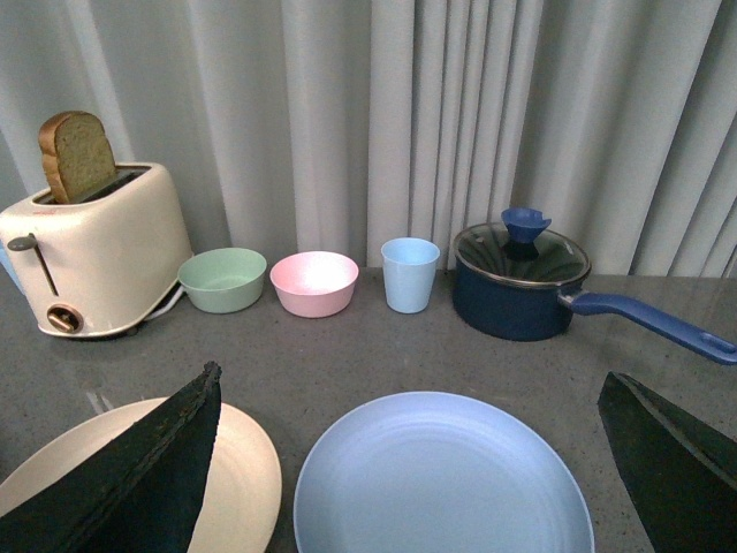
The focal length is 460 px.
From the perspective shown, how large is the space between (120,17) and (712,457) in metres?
0.706

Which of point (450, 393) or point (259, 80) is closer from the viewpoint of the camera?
point (450, 393)

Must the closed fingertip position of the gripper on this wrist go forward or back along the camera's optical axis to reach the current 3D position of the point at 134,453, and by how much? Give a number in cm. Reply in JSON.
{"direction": "back", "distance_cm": 2.9}

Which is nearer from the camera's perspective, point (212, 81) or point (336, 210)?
point (212, 81)

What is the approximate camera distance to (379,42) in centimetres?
55.5

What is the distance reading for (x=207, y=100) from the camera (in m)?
0.589

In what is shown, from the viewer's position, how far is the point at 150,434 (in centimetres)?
7.6

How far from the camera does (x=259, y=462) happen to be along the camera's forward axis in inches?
15.19

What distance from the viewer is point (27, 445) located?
1.398 feet

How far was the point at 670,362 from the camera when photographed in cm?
53.6

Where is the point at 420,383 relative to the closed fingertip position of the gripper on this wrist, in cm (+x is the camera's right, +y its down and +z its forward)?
(4.9, 8.9, 40.6)

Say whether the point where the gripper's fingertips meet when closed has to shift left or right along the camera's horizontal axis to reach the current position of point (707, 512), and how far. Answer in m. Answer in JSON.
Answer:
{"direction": "right", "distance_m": 0.046}

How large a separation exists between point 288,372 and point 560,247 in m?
0.379

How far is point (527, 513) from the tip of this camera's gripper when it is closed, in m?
0.336

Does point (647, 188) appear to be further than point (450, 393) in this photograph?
Yes

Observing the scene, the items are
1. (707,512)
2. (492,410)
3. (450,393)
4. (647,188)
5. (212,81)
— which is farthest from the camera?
(647,188)

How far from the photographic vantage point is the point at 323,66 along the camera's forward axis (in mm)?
571

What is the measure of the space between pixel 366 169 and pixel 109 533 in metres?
0.653

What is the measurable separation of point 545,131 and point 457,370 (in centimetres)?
36.5

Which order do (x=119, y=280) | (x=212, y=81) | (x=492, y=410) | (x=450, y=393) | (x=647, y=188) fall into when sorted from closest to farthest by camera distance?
(x=492, y=410) < (x=450, y=393) < (x=119, y=280) < (x=212, y=81) < (x=647, y=188)

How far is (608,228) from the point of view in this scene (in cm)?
70.0

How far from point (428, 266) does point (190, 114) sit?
39.8 centimetres

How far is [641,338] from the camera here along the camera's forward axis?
576 mm

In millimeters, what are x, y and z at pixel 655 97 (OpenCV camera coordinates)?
(366, -235, 579)

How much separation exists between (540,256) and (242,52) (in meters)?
0.458

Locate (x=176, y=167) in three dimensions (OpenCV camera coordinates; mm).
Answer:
(-287, -171, 681)

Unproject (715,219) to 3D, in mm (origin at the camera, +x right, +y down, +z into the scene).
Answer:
(516, -93, 676)
